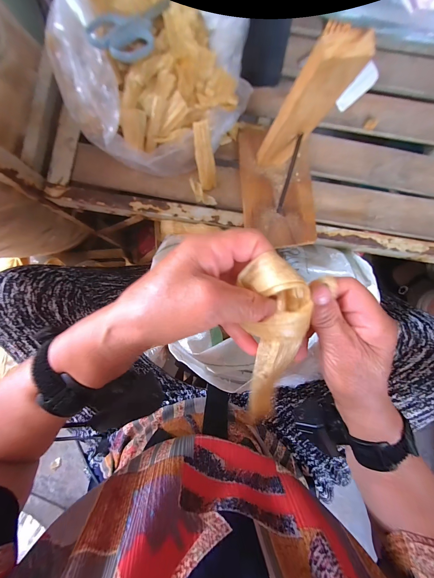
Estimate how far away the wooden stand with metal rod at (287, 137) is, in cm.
26.0
